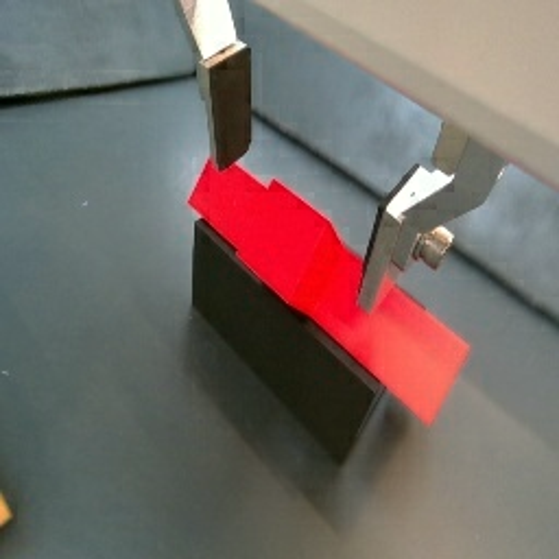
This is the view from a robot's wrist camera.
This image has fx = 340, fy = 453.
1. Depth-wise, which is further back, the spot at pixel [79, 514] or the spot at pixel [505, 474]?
The spot at pixel [505, 474].
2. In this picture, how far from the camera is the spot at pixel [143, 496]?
Approximately 0.150 m.
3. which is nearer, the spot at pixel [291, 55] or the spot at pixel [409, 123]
The spot at pixel [409, 123].
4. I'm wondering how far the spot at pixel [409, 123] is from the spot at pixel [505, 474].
Approximately 0.280 m.
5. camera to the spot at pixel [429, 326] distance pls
Approximately 0.147 m.
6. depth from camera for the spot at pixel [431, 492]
Approximately 0.179 m.
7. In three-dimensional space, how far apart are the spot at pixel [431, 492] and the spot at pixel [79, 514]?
Approximately 0.169 m.
